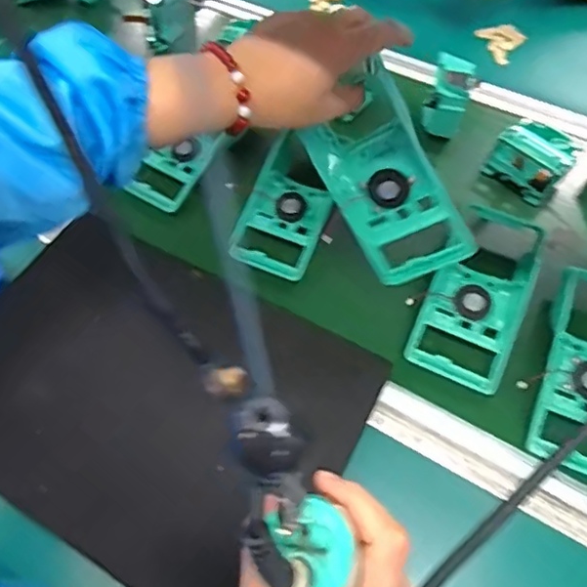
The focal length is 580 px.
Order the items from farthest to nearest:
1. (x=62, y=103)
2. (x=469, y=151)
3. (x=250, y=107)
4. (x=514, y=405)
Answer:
(x=469, y=151), (x=514, y=405), (x=250, y=107), (x=62, y=103)

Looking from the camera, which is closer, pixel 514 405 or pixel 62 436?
pixel 62 436

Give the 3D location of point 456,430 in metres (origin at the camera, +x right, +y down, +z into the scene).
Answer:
(0.141, 0.118, 0.542)

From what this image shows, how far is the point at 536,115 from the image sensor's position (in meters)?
0.679

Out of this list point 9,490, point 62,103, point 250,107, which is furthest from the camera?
point 9,490

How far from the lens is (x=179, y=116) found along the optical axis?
375 mm

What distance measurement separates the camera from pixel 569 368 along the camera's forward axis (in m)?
0.541

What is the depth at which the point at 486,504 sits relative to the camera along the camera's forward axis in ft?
1.647

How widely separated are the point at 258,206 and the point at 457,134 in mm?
259

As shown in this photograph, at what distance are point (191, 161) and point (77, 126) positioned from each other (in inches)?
12.63

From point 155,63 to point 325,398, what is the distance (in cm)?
29.3

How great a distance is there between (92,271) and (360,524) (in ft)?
1.202

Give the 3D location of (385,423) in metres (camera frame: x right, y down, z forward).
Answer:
(0.076, 0.108, 0.517)

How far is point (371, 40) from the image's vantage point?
0.416 metres

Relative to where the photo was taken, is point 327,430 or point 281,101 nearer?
point 281,101

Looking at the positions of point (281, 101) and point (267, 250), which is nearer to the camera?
point (281, 101)

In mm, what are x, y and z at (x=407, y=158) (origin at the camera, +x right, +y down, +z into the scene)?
(93, -112, 484)

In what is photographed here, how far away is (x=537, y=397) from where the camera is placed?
52.5 cm

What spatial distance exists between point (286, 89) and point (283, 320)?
198mm

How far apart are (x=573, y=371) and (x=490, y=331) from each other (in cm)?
7.3

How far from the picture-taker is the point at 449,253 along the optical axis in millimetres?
496

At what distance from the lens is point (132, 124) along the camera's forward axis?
13.35 inches

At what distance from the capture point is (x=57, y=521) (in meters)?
0.465
